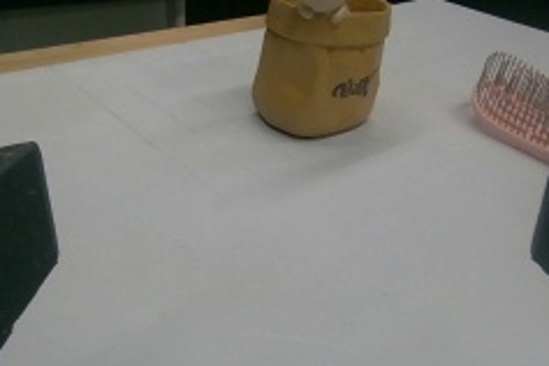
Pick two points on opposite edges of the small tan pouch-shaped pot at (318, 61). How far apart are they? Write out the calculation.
Real span ≈ 7.3 cm
Edge pixels: (305, 138), (328, 18)
Apparent span = √((328 − 305)² + (138 − 18)²) = 122 px
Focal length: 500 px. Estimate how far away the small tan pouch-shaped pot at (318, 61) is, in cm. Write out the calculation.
Depth = focal length × real span / apparent span = 500 × 7.3 / 122 = 29.9 cm
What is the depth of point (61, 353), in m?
0.174
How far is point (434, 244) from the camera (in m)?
0.243
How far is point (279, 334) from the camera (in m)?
0.189
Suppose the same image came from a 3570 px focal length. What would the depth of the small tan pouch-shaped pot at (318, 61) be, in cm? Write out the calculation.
Depth = focal length × real span / apparent span = 3570 × 7.3 / 122 = 213.6 cm
